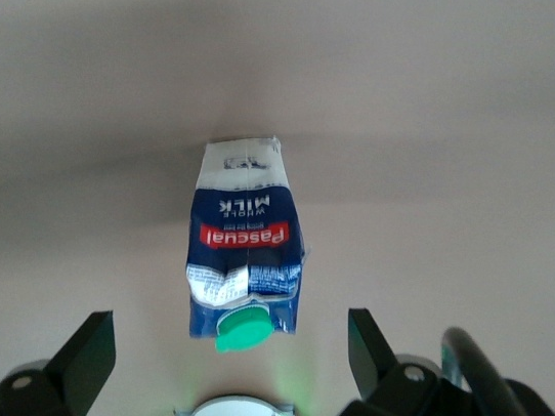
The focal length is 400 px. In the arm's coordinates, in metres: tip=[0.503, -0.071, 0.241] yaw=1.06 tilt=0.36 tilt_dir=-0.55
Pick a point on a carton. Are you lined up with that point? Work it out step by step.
Carton: at (246, 243)
Going straight down, the gripper lands at: (246, 116)
Gap right in the image ≈ 0.004 m
Gap up in the image ≈ -0.019 m
Image right, in the arm's axes = (cos(yaw), sin(yaw)) = (cos(1.06), sin(1.06)) = (0.489, 0.872)
Image up, in the arm's axes = (-sin(yaw), cos(yaw)) = (-0.872, 0.489)
Move = gap right × image right + gap up × image up = 0.004 × (0.489, 0.872) + (-0.019) × (-0.872, 0.489) = (0.019, -0.006) m
Goal = tip + move = (0.503, -0.071) + (0.019, -0.006) = (0.522, -0.077) m
Length of the move = √(0.019² + (-0.006)²) = 0.01992 m
Lined up (within 0.02 m)? 0.01992 < 0.02, so yes
